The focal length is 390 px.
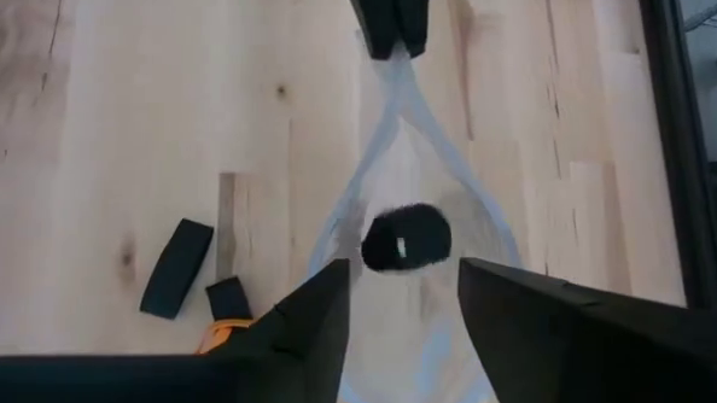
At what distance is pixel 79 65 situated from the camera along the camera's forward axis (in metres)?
0.245

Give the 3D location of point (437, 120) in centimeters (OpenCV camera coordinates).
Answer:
(5.9, -6.0, 28.8)

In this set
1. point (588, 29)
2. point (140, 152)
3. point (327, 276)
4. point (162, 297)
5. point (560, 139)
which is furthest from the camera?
point (588, 29)

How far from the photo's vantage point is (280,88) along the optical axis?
0.880ft

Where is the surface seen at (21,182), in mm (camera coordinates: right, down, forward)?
(-194, -11, 227)

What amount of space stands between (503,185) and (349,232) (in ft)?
0.405

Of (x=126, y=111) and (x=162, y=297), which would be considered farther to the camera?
(x=126, y=111)

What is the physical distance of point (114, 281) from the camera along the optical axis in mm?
227

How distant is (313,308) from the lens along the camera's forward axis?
73 mm

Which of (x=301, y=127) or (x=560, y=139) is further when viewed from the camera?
(x=560, y=139)

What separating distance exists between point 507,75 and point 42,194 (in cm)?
32.6

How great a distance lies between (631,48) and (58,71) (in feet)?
1.450

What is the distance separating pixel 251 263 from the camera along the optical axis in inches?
9.62

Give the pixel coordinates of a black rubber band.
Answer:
(403,238)

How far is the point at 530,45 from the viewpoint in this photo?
12.54 inches

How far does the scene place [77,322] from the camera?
22.0cm

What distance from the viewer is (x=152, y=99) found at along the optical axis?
0.820ft

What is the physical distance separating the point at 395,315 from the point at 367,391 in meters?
0.050
